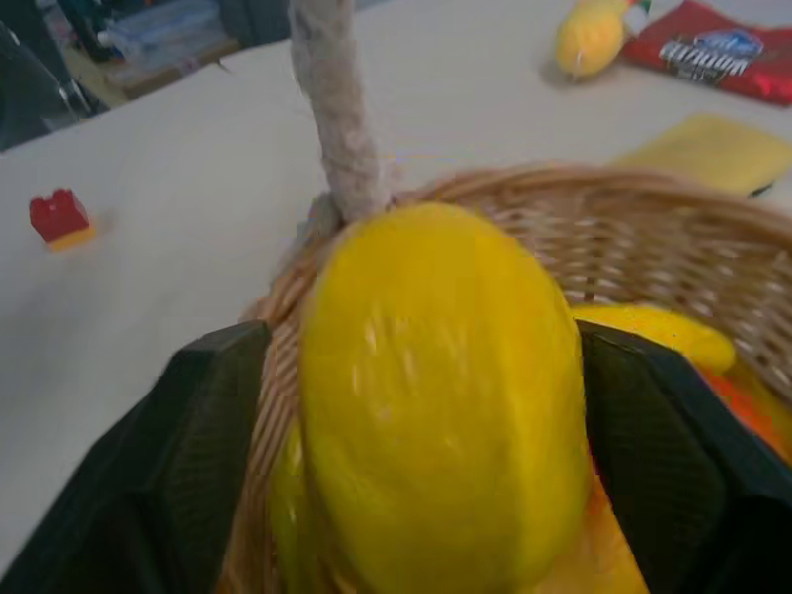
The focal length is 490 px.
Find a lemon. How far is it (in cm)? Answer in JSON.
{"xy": [443, 411], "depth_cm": 6.9}
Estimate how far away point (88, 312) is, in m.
0.325
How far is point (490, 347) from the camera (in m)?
0.072
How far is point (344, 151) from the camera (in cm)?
15.2
